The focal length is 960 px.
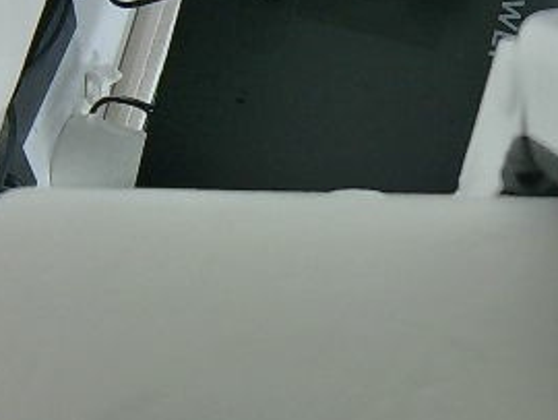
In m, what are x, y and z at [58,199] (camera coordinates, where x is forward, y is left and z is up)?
(0.130, 0.029, 0.001)

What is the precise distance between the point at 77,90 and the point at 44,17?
0.213 meters

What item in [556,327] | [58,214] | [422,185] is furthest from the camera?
[422,185]

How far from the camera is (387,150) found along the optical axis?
2.575 ft

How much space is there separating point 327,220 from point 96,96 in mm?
910

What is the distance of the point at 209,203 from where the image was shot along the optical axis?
0.408 ft

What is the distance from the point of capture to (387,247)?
11.4 cm

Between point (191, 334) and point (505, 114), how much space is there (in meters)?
0.051

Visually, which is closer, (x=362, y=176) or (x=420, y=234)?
(x=420, y=234)

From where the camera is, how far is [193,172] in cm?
82.7

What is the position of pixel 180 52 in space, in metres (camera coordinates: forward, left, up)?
(0.829, 0.081, 0.131)

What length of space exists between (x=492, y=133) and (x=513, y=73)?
13 mm

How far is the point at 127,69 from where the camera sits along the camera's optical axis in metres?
1.091

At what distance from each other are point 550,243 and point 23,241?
0.065 meters

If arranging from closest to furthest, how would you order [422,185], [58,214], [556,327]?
[556,327] → [58,214] → [422,185]

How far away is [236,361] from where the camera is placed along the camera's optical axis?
10.9 cm

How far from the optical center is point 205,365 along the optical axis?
0.359 ft

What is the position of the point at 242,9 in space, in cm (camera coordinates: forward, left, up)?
(81.5, 2.9, 16.6)

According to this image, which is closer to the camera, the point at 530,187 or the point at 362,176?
the point at 530,187

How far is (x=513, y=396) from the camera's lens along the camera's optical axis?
0.338 feet

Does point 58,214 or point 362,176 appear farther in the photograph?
point 362,176

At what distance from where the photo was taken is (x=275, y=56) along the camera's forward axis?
0.806 metres

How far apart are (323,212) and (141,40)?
101.7 cm
